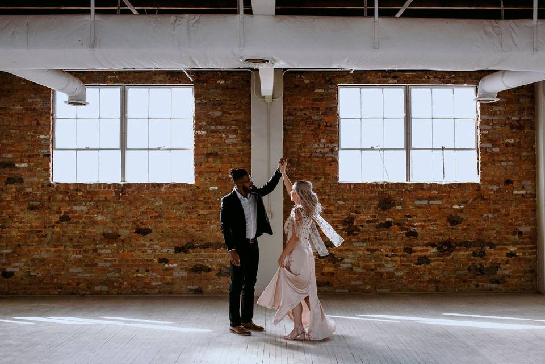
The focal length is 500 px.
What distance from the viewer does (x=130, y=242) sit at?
23.9 ft

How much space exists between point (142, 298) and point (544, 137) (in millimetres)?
6154

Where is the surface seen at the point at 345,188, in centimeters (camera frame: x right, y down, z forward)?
(107, 10, 737)

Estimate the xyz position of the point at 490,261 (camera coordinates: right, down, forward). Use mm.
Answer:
(3206, 1166, 7422)

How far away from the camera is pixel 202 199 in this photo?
24.0ft

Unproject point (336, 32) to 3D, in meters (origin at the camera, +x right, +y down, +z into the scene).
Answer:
(0.58, -1.33, 4.51)

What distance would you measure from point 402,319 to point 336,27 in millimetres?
3341

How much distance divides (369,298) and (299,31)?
4020 mm

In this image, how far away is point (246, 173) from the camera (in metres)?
5.11

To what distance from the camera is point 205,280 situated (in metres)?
7.28

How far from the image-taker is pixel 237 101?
739 centimetres

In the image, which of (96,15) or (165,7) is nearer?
(96,15)

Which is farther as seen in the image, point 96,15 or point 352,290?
point 352,290

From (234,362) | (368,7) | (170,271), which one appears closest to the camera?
(234,362)

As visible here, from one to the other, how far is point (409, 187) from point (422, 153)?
582 mm

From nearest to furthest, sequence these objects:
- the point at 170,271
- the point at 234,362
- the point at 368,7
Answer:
the point at 234,362 → the point at 368,7 → the point at 170,271

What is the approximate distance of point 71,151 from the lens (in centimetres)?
745

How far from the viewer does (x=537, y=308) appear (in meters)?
6.36

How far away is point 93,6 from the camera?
434 cm

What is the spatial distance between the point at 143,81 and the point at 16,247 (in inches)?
119

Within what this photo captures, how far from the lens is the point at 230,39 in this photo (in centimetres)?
444

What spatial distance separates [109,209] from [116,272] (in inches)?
35.7

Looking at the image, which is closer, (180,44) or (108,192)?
(180,44)
